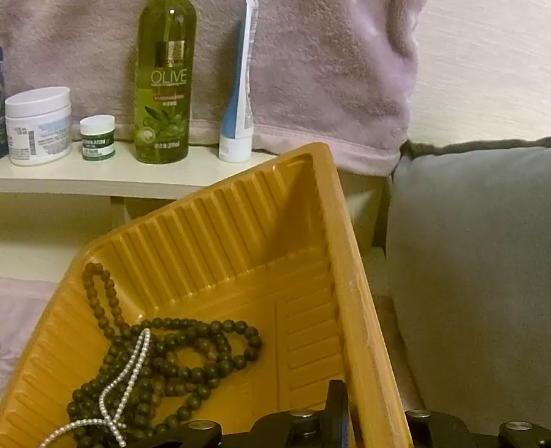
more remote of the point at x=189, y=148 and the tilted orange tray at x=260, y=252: The point at x=189, y=148.
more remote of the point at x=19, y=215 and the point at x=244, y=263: The point at x=19, y=215.
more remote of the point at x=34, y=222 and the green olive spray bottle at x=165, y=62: The point at x=34, y=222.
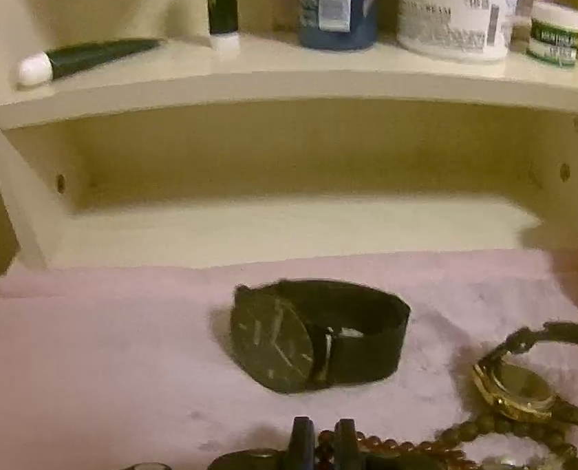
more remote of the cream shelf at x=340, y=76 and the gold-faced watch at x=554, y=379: The cream shelf.
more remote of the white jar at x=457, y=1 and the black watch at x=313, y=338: The white jar.
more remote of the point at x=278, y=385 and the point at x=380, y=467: The point at x=278, y=385.
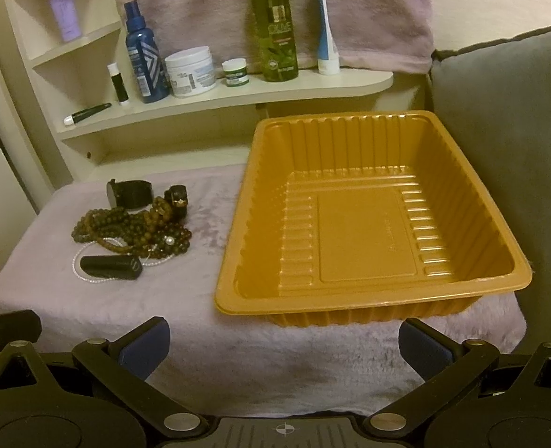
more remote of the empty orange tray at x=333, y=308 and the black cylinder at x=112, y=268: The black cylinder.
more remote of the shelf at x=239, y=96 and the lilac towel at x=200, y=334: The shelf.
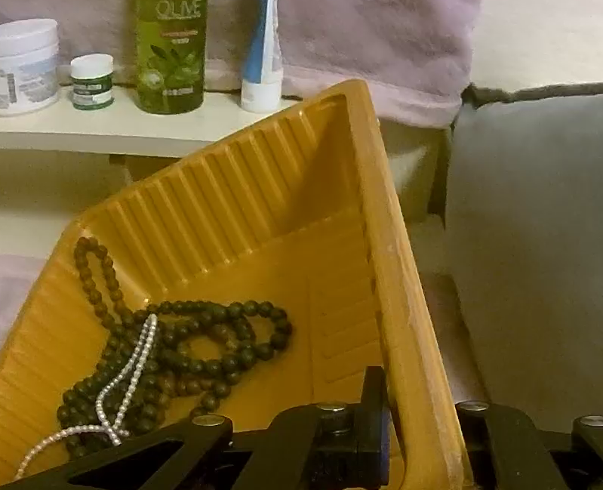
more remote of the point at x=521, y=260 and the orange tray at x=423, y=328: The point at x=521, y=260.
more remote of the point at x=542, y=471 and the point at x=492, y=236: The point at x=492, y=236.
